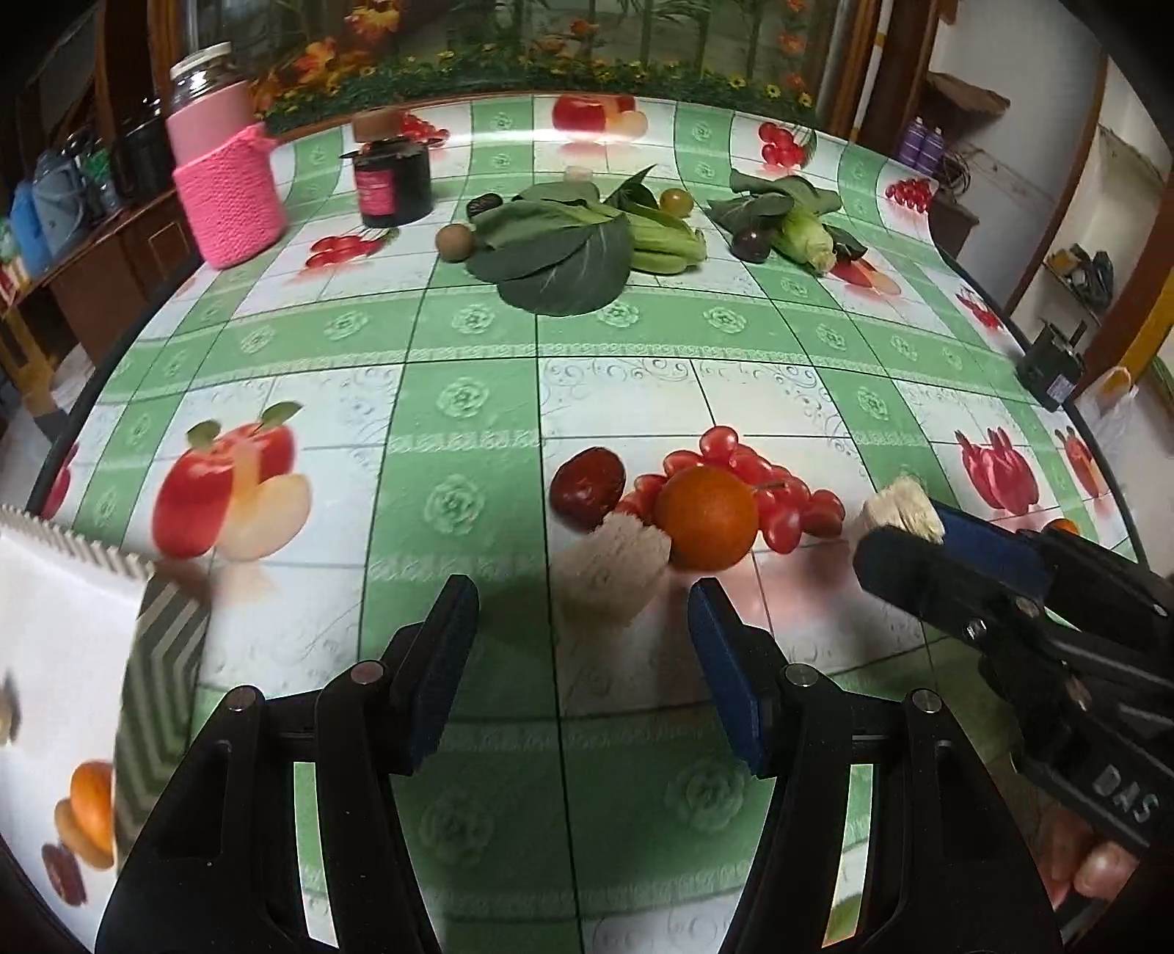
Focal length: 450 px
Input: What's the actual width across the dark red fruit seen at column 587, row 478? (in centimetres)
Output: around 2.7 centimetres
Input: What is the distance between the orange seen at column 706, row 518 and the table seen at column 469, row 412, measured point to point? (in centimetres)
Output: around 10.0 centimetres
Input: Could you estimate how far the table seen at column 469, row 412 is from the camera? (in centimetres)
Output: around 17.1 centimetres
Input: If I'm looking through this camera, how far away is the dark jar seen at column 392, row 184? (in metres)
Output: around 0.243 metres
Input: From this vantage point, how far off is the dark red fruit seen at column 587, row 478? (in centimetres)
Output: around 13.8 centimetres
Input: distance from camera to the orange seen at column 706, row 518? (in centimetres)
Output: around 12.0 centimetres
